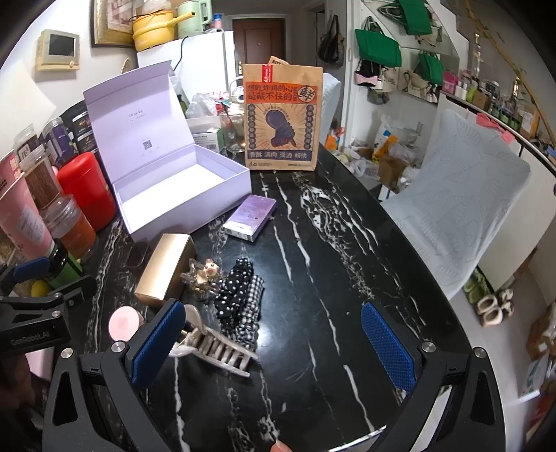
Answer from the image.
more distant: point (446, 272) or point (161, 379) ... point (446, 272)
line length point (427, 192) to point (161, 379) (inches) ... 36.7
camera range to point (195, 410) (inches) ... 6.1
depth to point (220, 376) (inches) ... 7.2
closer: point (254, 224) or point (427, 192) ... point (254, 224)
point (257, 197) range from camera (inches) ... 14.4
